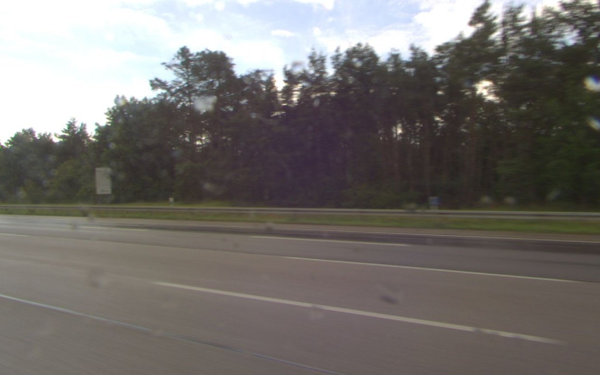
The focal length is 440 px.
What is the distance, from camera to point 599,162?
2406 centimetres

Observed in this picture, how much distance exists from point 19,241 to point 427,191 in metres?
28.4

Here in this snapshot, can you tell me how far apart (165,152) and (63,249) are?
38.9 meters

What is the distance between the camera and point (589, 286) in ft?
23.7

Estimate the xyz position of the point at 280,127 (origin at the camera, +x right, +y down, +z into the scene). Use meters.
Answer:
(-1.62, -4.87, 37.70)

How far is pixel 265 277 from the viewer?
831 cm

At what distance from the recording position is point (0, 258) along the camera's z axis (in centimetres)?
1144

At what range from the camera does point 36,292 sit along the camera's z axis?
23.6ft

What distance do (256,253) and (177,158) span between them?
39284 millimetres

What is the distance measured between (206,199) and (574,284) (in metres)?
39.7

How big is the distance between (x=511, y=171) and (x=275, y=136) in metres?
19.0

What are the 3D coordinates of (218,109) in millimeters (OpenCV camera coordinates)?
(-8766, -8018, 47889)

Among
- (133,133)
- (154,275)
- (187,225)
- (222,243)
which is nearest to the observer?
(154,275)

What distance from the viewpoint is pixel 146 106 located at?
54.7m

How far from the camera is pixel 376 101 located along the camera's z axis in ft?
120

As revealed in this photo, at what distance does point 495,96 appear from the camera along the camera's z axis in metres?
28.5

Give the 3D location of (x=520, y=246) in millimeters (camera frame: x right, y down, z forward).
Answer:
(6556, 1693, 12928)

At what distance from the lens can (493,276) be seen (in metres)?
8.24

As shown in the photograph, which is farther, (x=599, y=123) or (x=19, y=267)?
(x=599, y=123)

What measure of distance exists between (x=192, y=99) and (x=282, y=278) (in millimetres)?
39578

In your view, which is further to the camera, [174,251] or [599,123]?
[599,123]

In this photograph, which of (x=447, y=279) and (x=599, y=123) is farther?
(x=599, y=123)

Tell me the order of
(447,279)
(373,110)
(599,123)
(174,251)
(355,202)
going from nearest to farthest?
(447,279)
(174,251)
(599,123)
(355,202)
(373,110)
